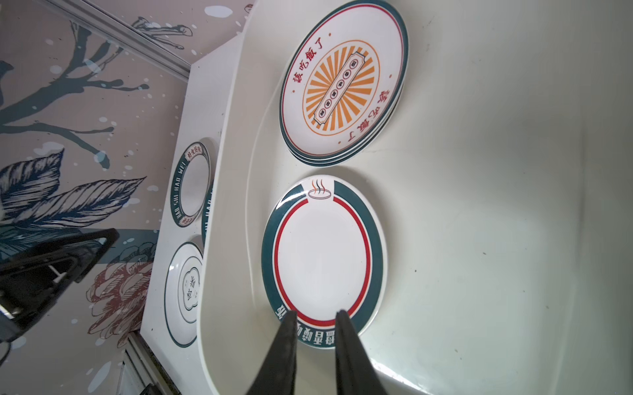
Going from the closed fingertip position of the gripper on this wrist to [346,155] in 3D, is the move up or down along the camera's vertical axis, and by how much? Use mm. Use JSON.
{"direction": "up", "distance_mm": 90}

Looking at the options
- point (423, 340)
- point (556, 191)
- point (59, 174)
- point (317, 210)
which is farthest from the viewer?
point (59, 174)

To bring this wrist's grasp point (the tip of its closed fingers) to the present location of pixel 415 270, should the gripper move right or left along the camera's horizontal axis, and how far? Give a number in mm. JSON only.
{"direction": "right", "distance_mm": 94}

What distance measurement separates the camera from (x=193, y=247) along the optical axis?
447mm

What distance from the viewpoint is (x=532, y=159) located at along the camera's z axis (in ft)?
0.556

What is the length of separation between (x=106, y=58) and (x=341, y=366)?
0.808 metres

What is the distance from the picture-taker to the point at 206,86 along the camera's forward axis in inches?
22.11

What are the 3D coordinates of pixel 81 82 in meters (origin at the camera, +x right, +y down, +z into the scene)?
(-0.551, -0.247, 0.525)

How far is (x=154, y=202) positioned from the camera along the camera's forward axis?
0.653 metres

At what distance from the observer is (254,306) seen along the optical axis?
11.85 inches

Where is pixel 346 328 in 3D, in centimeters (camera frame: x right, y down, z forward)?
(1.1, 4.6, 8.1)

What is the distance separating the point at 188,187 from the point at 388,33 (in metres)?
0.492

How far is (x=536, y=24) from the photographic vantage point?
179mm

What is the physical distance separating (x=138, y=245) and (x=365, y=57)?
73.0 centimetres

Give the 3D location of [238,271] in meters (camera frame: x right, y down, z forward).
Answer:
(-0.100, 0.095, 0.291)

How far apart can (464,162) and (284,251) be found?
22.4 cm

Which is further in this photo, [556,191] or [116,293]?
[116,293]

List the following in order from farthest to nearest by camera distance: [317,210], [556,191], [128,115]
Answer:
[128,115] → [317,210] → [556,191]

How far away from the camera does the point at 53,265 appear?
22.8 cm

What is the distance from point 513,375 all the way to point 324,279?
0.167 m

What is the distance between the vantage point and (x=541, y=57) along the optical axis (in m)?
0.176

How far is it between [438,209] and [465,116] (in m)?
0.082

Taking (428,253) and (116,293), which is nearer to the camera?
(428,253)

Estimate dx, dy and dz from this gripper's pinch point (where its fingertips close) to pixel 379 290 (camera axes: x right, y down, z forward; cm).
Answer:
(6.1, 3.4, 11.4)

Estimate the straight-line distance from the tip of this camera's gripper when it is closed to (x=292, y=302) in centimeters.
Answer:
19.8

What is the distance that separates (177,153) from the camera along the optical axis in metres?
0.607

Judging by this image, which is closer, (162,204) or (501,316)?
(501,316)
